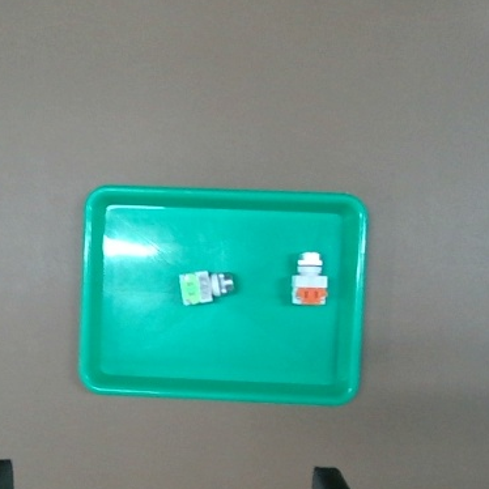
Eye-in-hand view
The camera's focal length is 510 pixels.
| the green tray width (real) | 340 mm. |
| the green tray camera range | 636 mm. |
